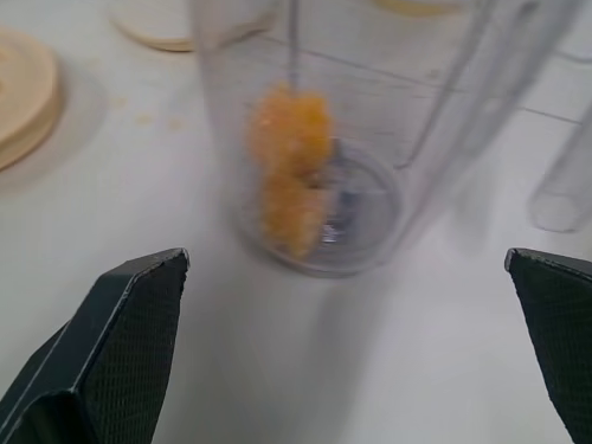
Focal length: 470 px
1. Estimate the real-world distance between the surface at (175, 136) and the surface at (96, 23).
Approximately 13.6 cm.
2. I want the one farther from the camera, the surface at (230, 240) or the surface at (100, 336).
The surface at (230, 240), by depth.
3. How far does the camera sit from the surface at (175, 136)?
It's 27.1 cm away.
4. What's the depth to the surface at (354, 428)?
That's 18.4 cm.
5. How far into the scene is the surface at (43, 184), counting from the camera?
About 23.7 cm.
